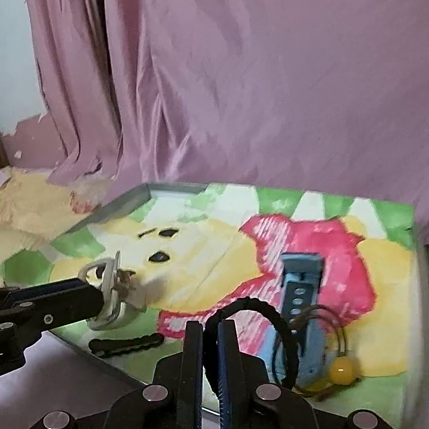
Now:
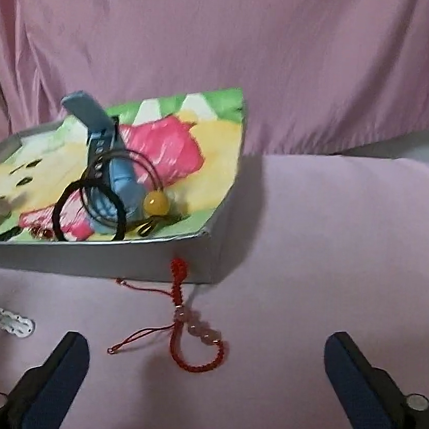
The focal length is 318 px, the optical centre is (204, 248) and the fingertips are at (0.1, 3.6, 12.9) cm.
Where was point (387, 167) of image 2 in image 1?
out of view
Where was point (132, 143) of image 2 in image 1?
[293, 246]
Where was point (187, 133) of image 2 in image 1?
[355, 250]
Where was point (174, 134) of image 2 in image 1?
[340, 248]
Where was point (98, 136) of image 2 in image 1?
[297, 280]
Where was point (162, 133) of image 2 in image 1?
[326, 242]
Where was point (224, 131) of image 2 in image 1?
[394, 257]
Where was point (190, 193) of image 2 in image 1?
[363, 344]
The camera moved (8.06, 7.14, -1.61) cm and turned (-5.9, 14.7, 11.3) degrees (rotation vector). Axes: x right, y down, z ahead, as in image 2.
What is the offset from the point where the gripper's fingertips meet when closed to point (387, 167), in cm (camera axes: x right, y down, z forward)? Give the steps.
Match in image 1: out of view, so can't triangulate
Estimated depth ≈ 25.1 cm
Right of the camera ≈ 16.9 cm
Down from the camera ≈ -7.5 cm
Offset = (right, down, depth) - fingertips = (16.9, -7.5, 25.1) - (0.1, 3.6, 12.9) = (16.8, -11.1, 12.2) cm
If I closed now, would that point be between the fingertips? no
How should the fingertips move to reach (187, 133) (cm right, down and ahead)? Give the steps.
Match in image 1: (355, 250)
Lens distortion: too large to triangulate
Estimated depth ≈ 32.1 cm
Right of the camera ≈ -1.7 cm
Down from the camera ≈ -12.2 cm
Offset = (right, down, depth) - fingertips = (-1.7, -12.2, 32.1) - (0.1, 3.6, 12.9) = (-1.8, -15.8, 19.2) cm
If I closed now, would that point be between the fingertips? no
